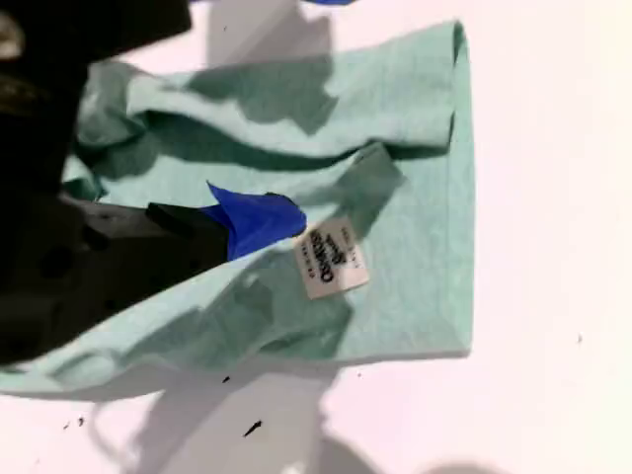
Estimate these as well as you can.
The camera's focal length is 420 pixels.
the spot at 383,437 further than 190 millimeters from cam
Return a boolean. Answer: false
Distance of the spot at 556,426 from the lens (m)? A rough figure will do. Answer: 0.12 meters
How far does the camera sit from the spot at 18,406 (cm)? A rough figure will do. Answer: 18 centimeters
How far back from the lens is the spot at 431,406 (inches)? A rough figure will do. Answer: 5 inches
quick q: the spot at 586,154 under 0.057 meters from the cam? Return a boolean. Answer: false
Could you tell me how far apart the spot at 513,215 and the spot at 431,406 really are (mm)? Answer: 68 millimeters
